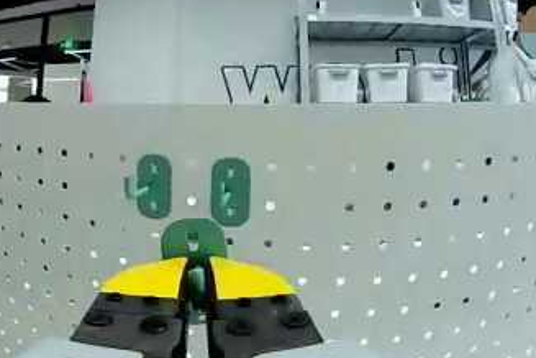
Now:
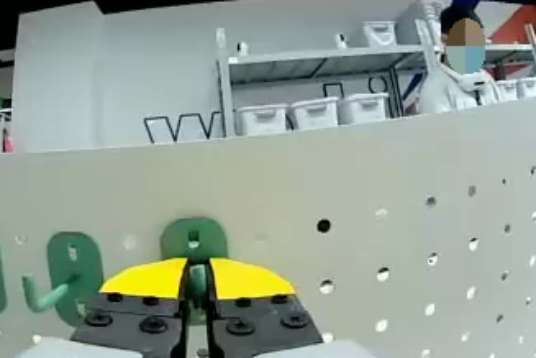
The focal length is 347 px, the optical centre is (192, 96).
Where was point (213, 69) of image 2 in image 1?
[292, 24]
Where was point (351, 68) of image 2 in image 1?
[424, 36]
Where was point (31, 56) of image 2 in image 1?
[112, 3]
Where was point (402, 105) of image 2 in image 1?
[469, 80]
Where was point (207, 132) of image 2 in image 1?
[281, 84]
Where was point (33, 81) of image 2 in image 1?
[114, 26]
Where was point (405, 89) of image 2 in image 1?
[474, 64]
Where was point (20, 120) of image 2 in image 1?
[98, 64]
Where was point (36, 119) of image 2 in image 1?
[116, 62]
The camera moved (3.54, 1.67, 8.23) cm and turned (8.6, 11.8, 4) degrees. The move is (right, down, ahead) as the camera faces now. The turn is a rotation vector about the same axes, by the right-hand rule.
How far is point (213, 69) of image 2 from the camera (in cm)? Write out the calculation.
Match in image 1: (292, 24)
Lens distortion: small
With the camera's turn undone = (292, 24) rotated by (-8.6, -11.8, -4) degrees = (214, 75)
Parallax in y = 75 − 69 = 6 px, too small to triangulate
Estimated depth ≈ 278.0 cm
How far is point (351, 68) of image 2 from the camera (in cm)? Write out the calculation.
Match in image 1: (424, 36)
Lens distortion: too large to triangulate
Estimated depth ≈ 254.4 cm
